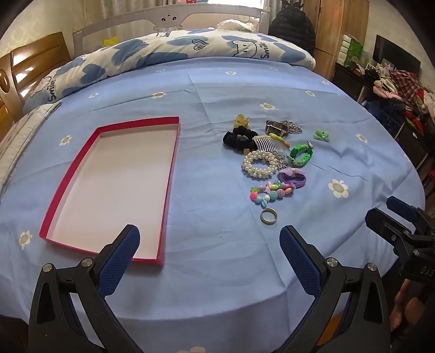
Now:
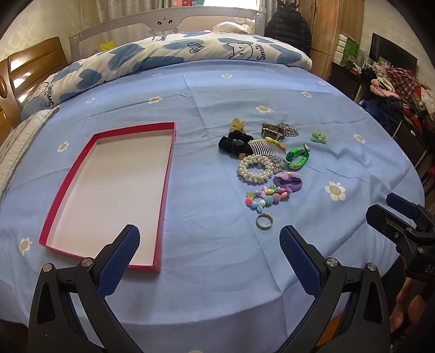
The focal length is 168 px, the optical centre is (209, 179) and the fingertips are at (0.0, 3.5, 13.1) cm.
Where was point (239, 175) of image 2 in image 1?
[244, 170]
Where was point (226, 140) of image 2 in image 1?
[230, 135]
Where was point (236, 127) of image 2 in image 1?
[240, 123]
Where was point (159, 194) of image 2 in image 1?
[164, 188]
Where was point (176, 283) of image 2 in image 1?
[180, 278]
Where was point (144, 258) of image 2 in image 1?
[148, 252]
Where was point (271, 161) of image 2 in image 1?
[276, 157]
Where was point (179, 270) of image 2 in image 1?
[183, 264]
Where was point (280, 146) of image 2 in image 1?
[284, 143]
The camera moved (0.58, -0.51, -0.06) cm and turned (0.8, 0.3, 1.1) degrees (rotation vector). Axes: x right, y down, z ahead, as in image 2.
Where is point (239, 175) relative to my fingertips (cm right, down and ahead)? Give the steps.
Same point in image 1: (244, 170)
Lens distortion: small
Without the rotation = (244, 170) rotated by (-0.8, -0.3, -1.1) degrees = (243, 172)
Parallax in x = 243 - 239 = 4 px, too small to triangulate
Estimated depth ~ 27.1 cm
Right of the camera = (x - centre x) * depth / focal length = (239 - 209) * 27.1 / 168 = 4.8 cm
Down from the camera = (y - centre y) * depth / focal length = (175 - 179) * 27.1 / 168 = -0.6 cm
Offset = (right, down, depth) - fingertips = (4.8, -0.6, 27.1) - (0.0, 3.5, 13.1) = (4.8, -4.1, 14.0) cm
Would the fingertips close on that exact spot? no
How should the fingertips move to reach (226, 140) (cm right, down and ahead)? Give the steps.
Same point in image 1: (230, 135)
Lens distortion: small
Without the rotation = (230, 135) rotated by (-0.8, -0.3, -1.1) degrees = (228, 137)
Parallax in y = 137 - 140 = -3 px, too small to triangulate
Estimated depth ~ 30.7 cm
Right of the camera = (x - centre x) * depth / focal length = (226 - 209) * 30.7 / 168 = 3.1 cm
Down from the camera = (y - centre y) * depth / focal length = (140 - 179) * 30.7 / 168 = -7.1 cm
Offset = (right, down, depth) - fingertips = (3.1, -7.1, 30.7) - (0.0, 3.5, 13.1) = (3.1, -10.6, 17.6) cm
Would the fingertips close on that exact spot? no
